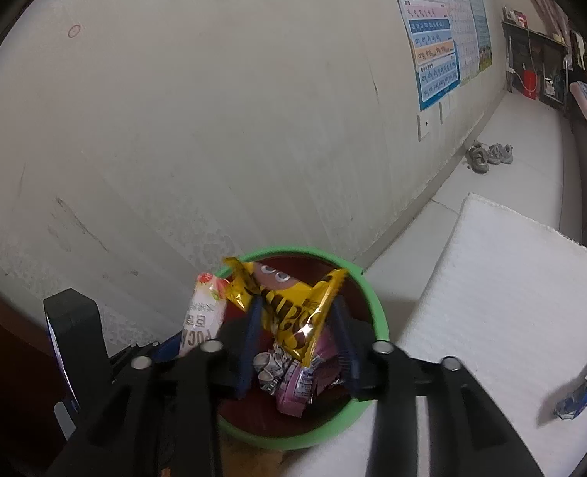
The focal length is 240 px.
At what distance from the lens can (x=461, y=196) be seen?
771 millimetres

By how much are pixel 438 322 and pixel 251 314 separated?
20.5 cm

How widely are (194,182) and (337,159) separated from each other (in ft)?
0.951

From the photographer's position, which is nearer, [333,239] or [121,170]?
[121,170]

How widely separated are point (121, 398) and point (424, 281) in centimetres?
76.6

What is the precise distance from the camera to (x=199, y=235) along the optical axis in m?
0.374

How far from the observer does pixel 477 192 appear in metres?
0.747

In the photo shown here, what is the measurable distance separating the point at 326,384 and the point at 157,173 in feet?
1.301

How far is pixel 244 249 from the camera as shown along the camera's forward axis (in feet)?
1.456

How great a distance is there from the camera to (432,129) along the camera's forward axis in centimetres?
63.2

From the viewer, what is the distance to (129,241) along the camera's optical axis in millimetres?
301

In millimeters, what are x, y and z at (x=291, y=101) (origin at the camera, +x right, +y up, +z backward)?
(-4, 226, -343)

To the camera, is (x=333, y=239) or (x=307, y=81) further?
(x=333, y=239)

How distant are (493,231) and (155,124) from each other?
1.519 feet

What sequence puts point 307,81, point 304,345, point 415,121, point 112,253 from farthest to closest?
point 415,121
point 307,81
point 112,253
point 304,345

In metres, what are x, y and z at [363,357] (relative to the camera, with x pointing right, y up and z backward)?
(0.024, -0.041, -0.072)

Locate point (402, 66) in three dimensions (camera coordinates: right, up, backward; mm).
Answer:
(268, 432, -425)

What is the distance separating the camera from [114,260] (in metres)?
0.295

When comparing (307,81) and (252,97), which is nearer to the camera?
(252,97)

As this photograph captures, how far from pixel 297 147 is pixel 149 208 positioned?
0.875ft

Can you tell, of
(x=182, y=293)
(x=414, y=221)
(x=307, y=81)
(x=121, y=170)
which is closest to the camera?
(x=121, y=170)

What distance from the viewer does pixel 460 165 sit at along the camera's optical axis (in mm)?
858

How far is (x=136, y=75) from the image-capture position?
19.2 centimetres
